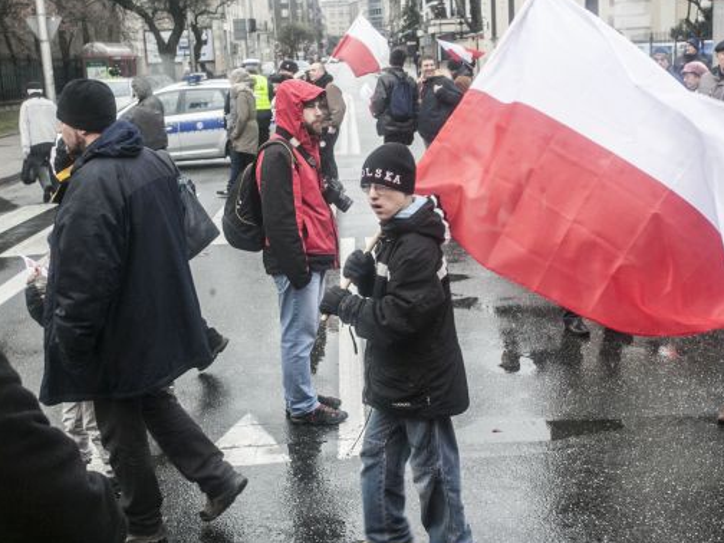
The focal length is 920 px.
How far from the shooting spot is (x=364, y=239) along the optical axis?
10.8m

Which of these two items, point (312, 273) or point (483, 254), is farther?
point (312, 273)

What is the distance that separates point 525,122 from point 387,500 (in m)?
1.76

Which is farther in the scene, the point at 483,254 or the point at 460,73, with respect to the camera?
the point at 460,73

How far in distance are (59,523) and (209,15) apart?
60.6 metres

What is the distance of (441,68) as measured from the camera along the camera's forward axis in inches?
517

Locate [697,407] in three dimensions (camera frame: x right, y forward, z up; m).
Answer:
(2.06, 5.56, -0.83)

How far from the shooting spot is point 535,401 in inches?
227

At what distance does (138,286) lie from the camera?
4.04 meters

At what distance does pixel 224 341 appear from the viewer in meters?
6.81

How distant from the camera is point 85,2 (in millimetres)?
45325

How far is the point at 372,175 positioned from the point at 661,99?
1270 millimetres

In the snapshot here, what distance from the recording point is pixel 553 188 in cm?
393

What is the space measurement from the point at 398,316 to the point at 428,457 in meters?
0.65

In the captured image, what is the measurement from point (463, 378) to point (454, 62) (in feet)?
35.8

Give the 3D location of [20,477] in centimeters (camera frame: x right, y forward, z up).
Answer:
(-54, 146, -32)

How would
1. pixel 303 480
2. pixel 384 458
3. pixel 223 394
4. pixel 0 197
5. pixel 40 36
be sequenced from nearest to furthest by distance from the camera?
pixel 384 458
pixel 303 480
pixel 223 394
pixel 0 197
pixel 40 36

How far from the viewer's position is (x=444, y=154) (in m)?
4.21

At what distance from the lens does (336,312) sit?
3.83m

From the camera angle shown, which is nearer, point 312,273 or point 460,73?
point 312,273

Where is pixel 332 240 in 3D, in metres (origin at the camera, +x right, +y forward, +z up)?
(-0.17, 5.46, 0.18)

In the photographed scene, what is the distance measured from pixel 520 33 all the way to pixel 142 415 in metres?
2.46

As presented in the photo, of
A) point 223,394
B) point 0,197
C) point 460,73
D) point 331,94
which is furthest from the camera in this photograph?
point 0,197
